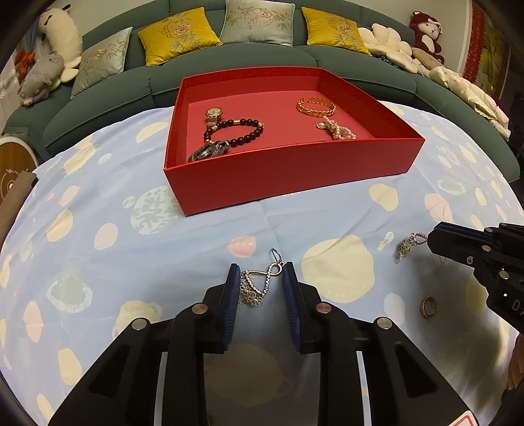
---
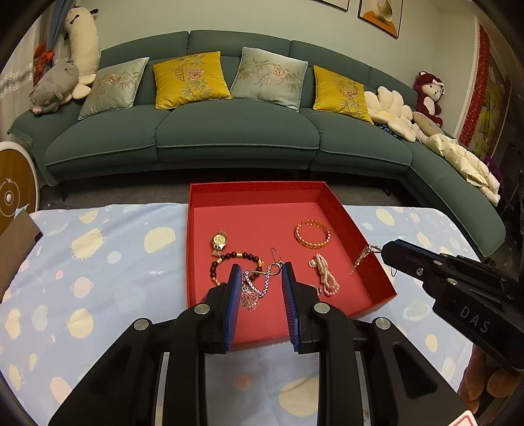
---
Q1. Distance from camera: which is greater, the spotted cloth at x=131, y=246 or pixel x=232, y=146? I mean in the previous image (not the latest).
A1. That would be pixel x=232, y=146.

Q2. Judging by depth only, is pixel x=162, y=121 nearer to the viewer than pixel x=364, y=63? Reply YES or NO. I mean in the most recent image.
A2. YES

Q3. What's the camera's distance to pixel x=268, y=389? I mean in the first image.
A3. It's 8.5 cm away.

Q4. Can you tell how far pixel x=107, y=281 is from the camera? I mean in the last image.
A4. 20.8 cm, roughly.

